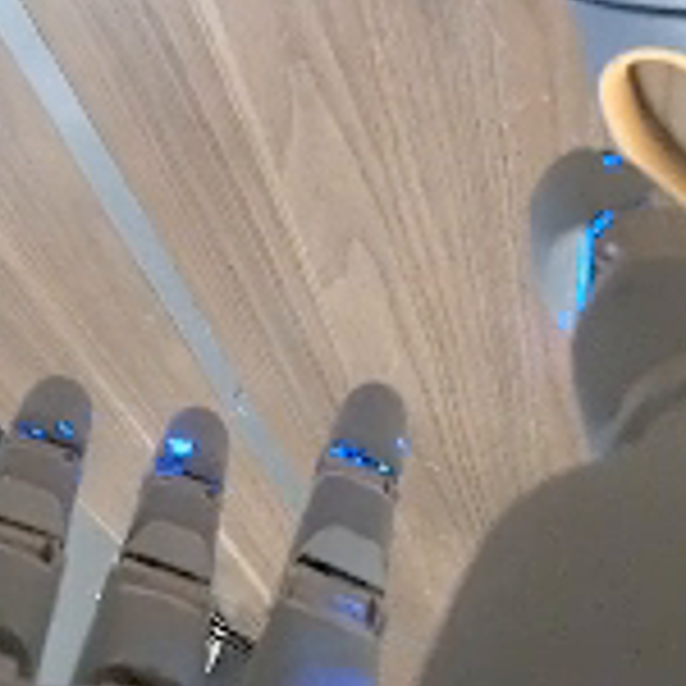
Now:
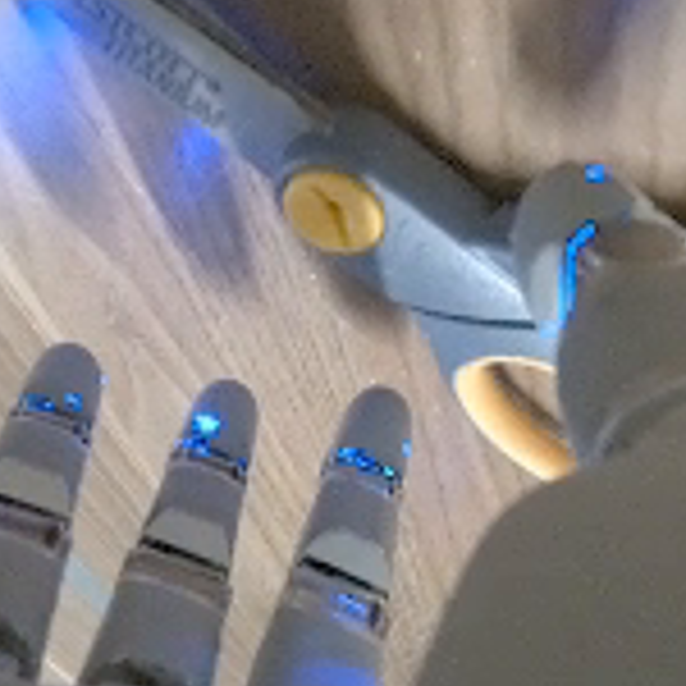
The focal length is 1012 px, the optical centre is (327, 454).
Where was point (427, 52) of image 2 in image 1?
out of view
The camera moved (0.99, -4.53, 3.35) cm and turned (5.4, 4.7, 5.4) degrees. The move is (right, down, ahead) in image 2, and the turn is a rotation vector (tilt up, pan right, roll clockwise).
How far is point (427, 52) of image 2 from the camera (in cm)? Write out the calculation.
In image 1: out of view, so can't triangulate
Estimated depth ≈ 15.1 cm
